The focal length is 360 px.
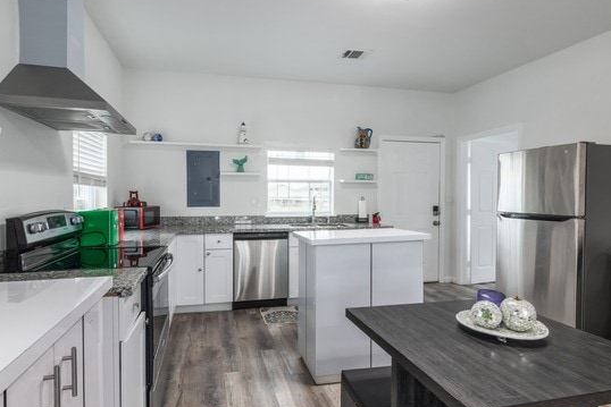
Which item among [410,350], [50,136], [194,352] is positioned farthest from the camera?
[194,352]

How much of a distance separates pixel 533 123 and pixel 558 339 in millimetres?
3524

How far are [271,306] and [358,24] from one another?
9.99ft

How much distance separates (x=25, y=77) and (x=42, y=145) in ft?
1.63

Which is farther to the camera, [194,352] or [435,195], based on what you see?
[435,195]

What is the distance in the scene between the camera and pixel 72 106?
1.71 meters

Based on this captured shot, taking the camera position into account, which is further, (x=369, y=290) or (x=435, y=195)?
(x=435, y=195)

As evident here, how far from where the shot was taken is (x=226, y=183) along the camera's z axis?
4.46m

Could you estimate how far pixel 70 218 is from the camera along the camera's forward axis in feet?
7.07

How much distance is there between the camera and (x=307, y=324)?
2.54 metres

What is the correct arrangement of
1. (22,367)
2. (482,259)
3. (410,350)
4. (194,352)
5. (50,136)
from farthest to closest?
(482,259), (194,352), (50,136), (410,350), (22,367)

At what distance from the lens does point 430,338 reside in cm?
121

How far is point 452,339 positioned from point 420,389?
0.76 ft

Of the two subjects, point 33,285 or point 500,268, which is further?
point 500,268

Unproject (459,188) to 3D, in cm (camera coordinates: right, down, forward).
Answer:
(217, -21, 509)

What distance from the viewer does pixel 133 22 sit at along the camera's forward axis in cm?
308

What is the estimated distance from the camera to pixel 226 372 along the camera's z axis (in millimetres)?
2558

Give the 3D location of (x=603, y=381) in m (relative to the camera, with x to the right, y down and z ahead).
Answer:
(0.76, 0.45, 0.92)

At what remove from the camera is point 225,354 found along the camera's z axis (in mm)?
2851

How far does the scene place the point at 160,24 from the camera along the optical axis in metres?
3.12

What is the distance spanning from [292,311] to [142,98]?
3.05 meters

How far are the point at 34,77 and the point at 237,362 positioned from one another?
89.3 inches

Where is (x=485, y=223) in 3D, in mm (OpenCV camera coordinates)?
(2581, 297, 5187)
